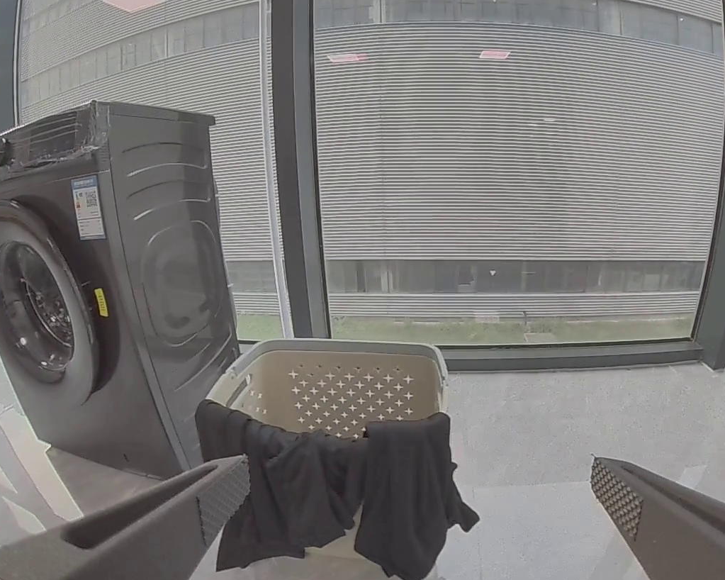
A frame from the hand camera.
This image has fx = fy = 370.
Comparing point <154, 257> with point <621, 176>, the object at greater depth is point <621, 176>.
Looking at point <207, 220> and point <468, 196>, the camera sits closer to point <207, 220>.
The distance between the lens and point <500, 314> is 121.5 centimeters.
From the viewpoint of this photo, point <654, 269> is 106.1 centimeters away.
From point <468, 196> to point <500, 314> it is 42.5 centimeters.
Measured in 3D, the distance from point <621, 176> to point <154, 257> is 132.6 centimeters.
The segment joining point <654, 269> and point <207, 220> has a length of 143.5 centimeters.
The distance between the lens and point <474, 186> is 108.5 centimeters.
